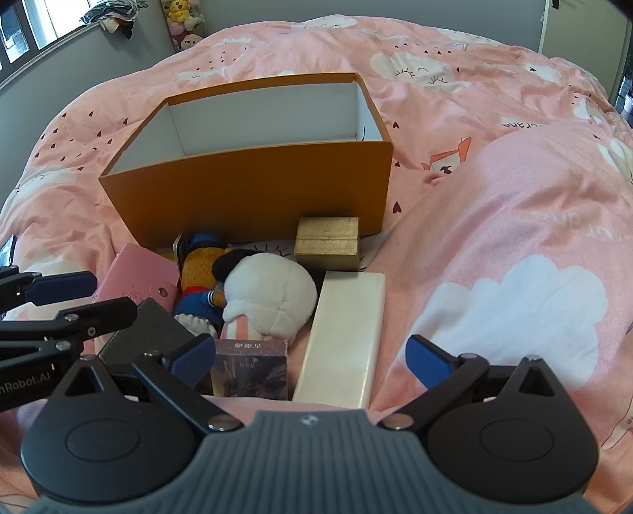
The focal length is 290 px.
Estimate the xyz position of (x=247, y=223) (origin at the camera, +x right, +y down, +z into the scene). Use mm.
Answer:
(-70, -44, 311)

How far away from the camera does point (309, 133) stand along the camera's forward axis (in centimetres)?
44.8

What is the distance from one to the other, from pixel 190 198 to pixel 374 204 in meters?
0.188

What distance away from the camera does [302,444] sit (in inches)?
1.85

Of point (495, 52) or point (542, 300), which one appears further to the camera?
point (495, 52)

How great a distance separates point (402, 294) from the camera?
278 millimetres

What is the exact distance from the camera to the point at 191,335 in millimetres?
228

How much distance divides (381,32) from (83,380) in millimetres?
1179

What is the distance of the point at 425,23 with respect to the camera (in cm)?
136.0

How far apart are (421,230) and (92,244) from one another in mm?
412

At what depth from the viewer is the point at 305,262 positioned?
0.282 meters

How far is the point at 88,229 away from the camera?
1.084 feet

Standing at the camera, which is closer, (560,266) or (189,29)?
(560,266)

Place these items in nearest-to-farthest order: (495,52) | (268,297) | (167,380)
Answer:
(167,380) < (268,297) < (495,52)

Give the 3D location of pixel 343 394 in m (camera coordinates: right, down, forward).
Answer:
(0.024, 0.102, 0.217)

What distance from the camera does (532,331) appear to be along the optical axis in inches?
5.57

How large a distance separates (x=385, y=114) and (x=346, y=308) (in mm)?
336

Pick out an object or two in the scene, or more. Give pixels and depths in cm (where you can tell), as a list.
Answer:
- brown plush (201, 272): 27.5 cm
- clear case (251, 367)
- gold box (328, 243): 27.4 cm
- white box (344, 336): 24.9 cm
- white plush (269, 300): 23.8 cm
